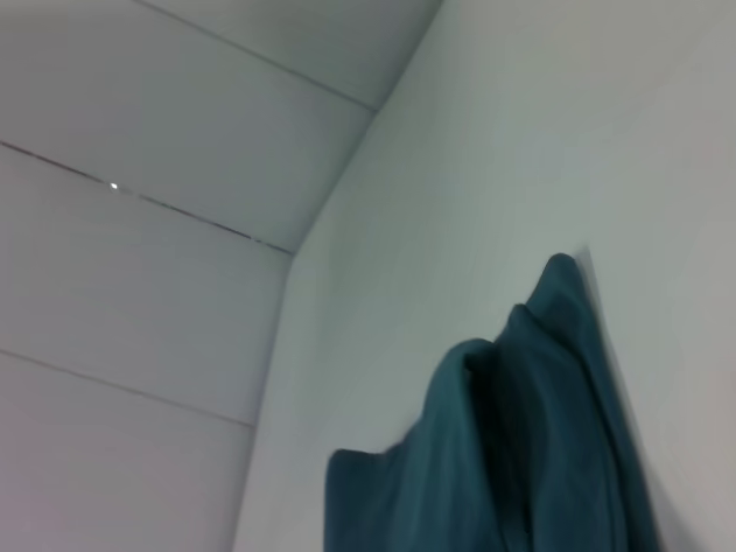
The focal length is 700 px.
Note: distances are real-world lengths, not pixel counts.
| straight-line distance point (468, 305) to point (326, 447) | 292 millimetres |
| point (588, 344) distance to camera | 365 millimetres |
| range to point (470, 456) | 356 millimetres |
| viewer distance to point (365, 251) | 894 millimetres |
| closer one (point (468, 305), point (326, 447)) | Point (468, 305) |
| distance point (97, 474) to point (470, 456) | 789 millimetres |
